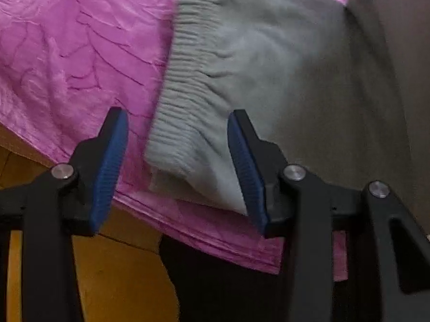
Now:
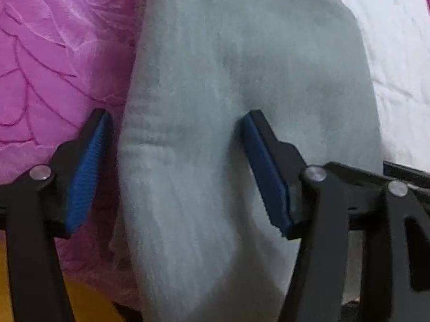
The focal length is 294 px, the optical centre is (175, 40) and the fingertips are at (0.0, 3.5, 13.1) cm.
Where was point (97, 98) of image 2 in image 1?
[144, 59]
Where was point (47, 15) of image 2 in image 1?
[108, 10]
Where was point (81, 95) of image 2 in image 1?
[132, 57]
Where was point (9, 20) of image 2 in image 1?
[83, 15]
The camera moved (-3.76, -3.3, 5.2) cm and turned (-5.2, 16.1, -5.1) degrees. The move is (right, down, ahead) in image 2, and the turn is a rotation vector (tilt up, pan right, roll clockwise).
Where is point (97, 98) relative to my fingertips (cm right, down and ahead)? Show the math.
In image 1: (144, 59)
Lens distortion: small
Corrected for the turn = (144, 59) rotated by (5.2, -16.1, 5.1) degrees = (55, 26)
Parallax in y = 26 − 98 = -72 px
Pixels from centre = 26 − 40 = -14 px
Depth = (focal length × move down − pixels from centre × move ahead) ÷ parallax = (294 × (-3.3) − (-14) × 5.2) ÷ (-72) = (-970.2 − (-72.8)) ÷ (-72) = -897.4 ÷ (-72) = 12.5 cm
Right of the camera ≈ -3.4 cm
Down from the camera ≈ 2.6 cm
From the fingertips = (right, down, depth) − fingertips = (-3.4, 2.6, 12.5) − (0.0, 3.5, 13.1) = (-3.4, -0.9, -0.6) cm
Would the fingertips close on that exact spot? maybe
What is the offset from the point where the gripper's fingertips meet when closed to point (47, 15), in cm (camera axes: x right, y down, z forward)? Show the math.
In image 1: (108, 10)
Lens distortion: large, but it has little effect on this depth
Corrected for the turn = (108, 10) rotated by (5.2, -16.1, 5.1) degrees = (15, -33)
Parallax in y = -33 − 15 = -48 px
Pixels from centre = -33 − 40 = -73 px
Depth = (focal length × move down − pixels from centre × move ahead) ÷ parallax = (294 × (-3.3) − (-73) × 5.2) ÷ (-48) = (-970.2 − (-379.6)) ÷ (-48) = -590.6 ÷ (-48) = 12.3 cm
Right of the camera ≈ -5.8 cm
Down from the camera ≈ -1.1 cm
From the fingertips = (right, down, depth) − fingertips = (-5.8, -1.1, 12.3) − (0.0, 3.5, 13.1) = (-5.8, -4.6, -0.8) cm
Would the fingertips close on that exact spot? no
